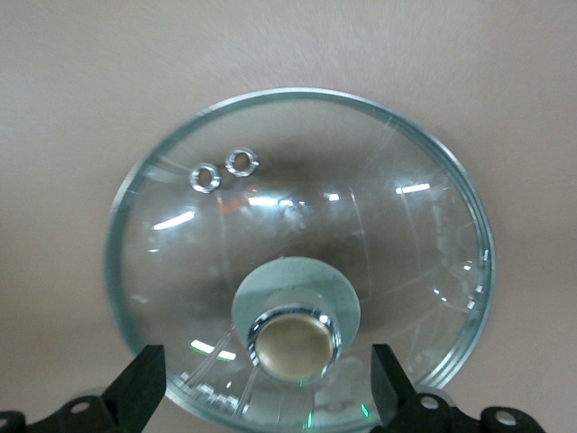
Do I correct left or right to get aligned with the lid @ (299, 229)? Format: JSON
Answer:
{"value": "right"}
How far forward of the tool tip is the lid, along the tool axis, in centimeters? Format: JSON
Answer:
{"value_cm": 5.0}
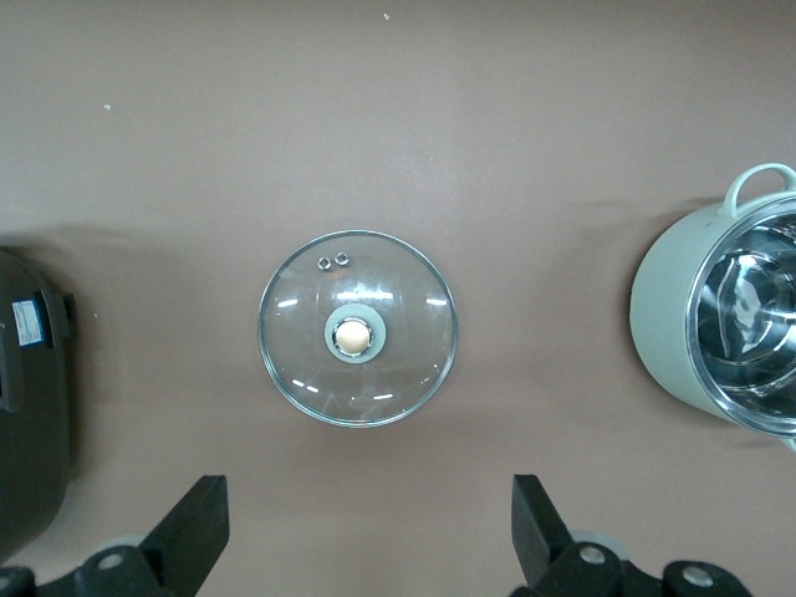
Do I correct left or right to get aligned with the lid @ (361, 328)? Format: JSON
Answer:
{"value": "left"}
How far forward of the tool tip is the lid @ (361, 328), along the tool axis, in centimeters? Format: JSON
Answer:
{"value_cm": 36.3}
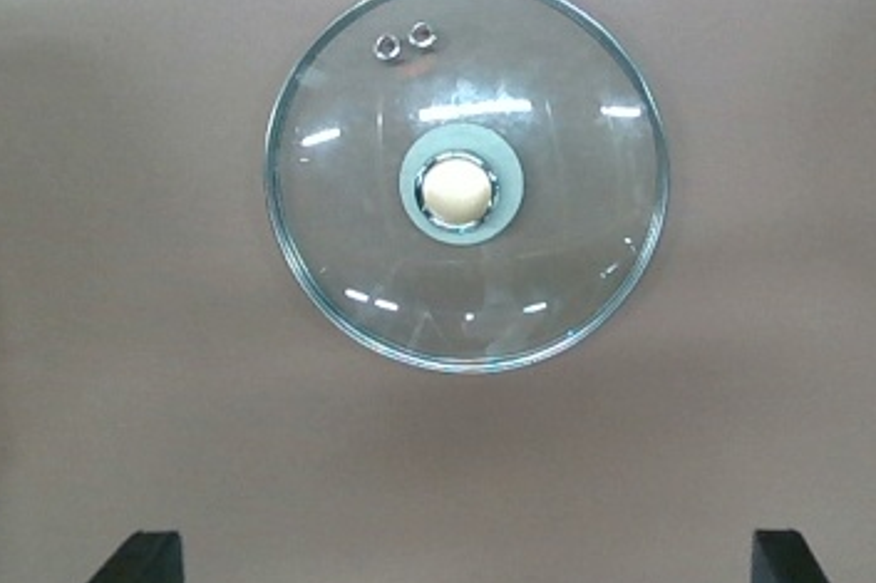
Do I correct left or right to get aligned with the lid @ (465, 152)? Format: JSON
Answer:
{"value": "left"}
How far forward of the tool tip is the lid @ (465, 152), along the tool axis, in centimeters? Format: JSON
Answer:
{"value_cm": 37.1}
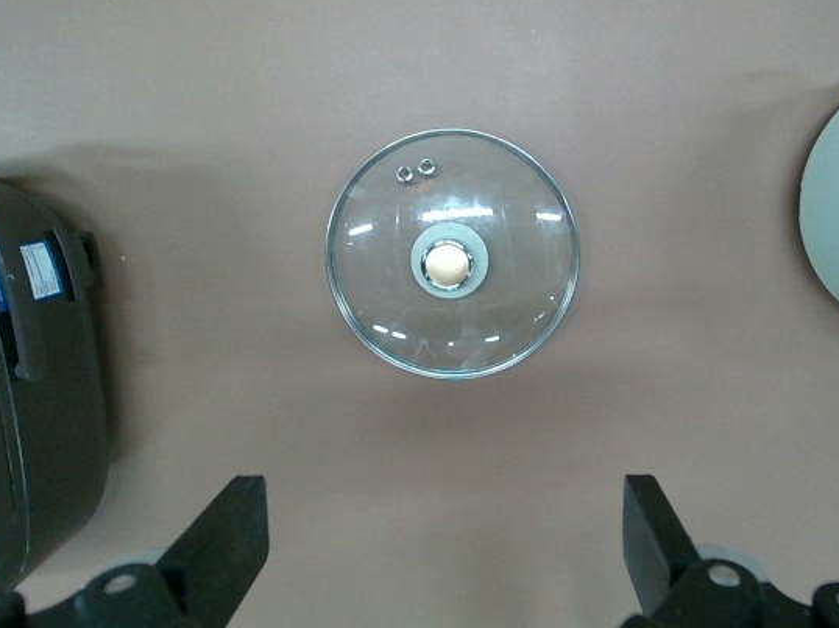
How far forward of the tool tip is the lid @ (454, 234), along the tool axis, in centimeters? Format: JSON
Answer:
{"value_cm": 38.4}
